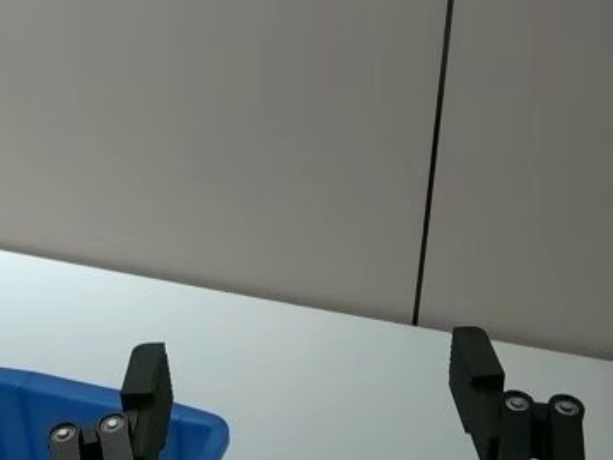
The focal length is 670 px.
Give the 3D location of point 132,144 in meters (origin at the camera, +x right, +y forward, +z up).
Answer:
(-0.156, 0.595, 0.077)

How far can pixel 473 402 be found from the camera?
0.161 m

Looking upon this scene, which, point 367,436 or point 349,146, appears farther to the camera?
point 349,146

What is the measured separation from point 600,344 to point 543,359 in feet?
0.159

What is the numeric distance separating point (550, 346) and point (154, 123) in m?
0.384

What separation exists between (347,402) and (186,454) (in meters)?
0.156

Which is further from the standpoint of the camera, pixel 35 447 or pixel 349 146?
pixel 349 146

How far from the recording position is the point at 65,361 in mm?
526

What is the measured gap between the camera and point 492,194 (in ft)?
1.720

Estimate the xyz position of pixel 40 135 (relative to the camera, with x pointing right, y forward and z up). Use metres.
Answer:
(-0.250, 0.618, 0.088)

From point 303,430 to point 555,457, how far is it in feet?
1.138

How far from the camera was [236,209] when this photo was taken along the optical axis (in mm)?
594

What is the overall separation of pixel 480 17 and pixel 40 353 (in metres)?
0.422

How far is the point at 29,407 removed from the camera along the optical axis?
1.295ft

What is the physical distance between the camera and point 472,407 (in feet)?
0.533

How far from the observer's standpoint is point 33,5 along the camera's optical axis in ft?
1.846

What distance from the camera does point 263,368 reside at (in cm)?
53.0

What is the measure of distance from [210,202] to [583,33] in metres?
0.329

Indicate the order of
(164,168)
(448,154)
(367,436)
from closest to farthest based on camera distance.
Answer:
(367,436)
(448,154)
(164,168)

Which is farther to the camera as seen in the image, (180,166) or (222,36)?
(180,166)

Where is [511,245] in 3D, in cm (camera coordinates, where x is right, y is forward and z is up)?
(16.2, 53.9, -1.1)

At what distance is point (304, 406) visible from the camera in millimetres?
496

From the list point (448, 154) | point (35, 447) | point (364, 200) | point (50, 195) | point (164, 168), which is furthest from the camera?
point (50, 195)
